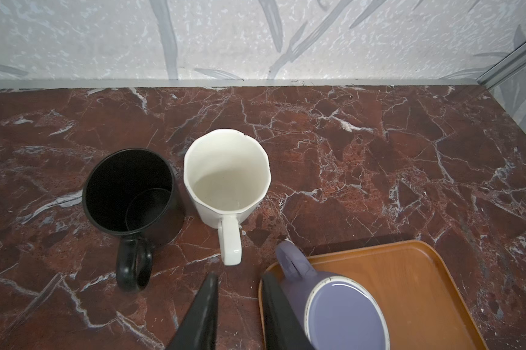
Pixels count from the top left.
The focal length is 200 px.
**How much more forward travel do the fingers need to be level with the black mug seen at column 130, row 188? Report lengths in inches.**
6.2

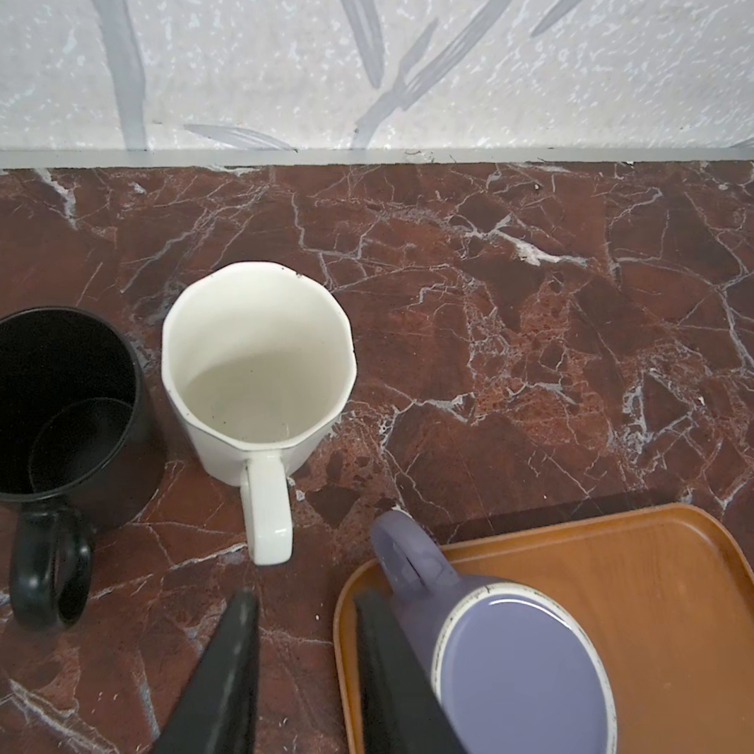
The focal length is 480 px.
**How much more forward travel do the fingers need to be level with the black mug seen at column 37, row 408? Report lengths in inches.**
6.3

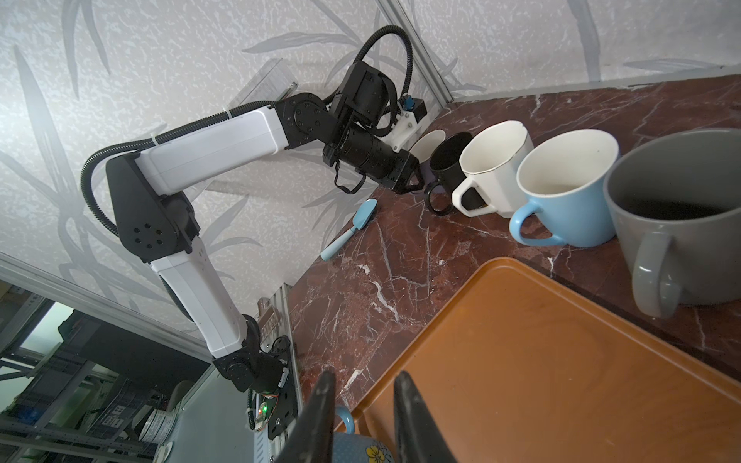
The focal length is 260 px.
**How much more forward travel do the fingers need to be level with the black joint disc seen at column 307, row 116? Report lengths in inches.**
12.4

